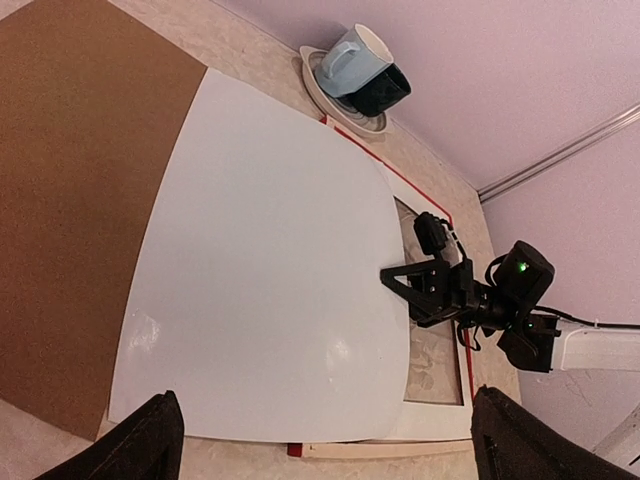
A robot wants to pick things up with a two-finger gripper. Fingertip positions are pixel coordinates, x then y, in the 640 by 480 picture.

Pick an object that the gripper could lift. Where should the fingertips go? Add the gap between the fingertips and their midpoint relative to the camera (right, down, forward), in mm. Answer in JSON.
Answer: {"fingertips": [[354, 467], [356, 425]], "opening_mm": 44, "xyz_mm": [34, 204, 309]}

